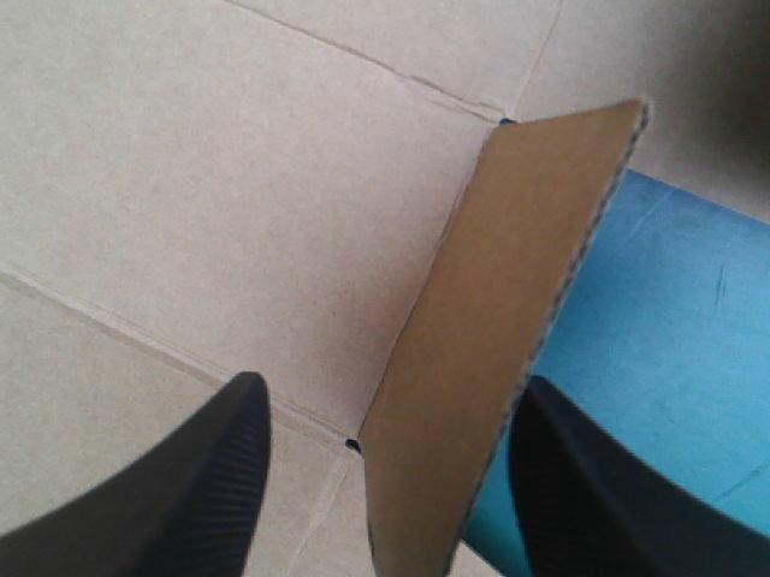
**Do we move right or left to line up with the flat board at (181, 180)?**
Left.

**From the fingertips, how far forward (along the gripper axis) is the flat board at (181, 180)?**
0.073m.

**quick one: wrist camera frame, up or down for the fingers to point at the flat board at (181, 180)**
Up.

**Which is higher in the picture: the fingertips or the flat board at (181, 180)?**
The flat board at (181, 180).

